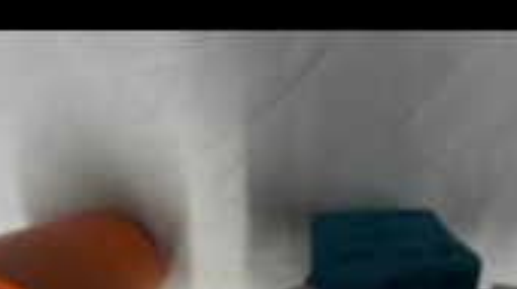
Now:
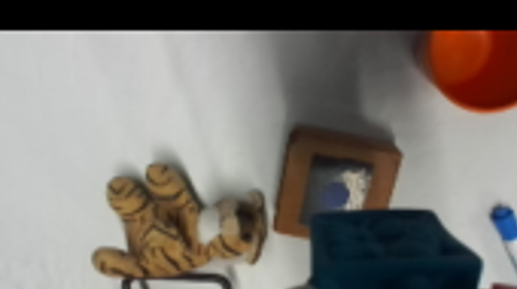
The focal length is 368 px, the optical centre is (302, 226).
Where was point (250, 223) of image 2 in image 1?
out of view
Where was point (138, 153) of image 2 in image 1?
out of view
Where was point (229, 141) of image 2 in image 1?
out of view
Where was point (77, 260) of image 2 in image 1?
out of view
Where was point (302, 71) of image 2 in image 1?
out of view
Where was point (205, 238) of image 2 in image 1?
out of view
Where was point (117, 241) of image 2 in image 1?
out of view
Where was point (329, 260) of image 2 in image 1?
on the gripper
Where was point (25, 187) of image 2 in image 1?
out of view
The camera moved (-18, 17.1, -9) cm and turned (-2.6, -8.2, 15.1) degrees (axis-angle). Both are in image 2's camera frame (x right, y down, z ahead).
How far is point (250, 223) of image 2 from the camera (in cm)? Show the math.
Same point in image 1: out of view, so can't triangulate
Depth by eye ≈ 30.4 cm
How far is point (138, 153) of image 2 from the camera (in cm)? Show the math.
Same point in image 1: out of view, so can't triangulate
Depth by eye ≈ 33.0 cm
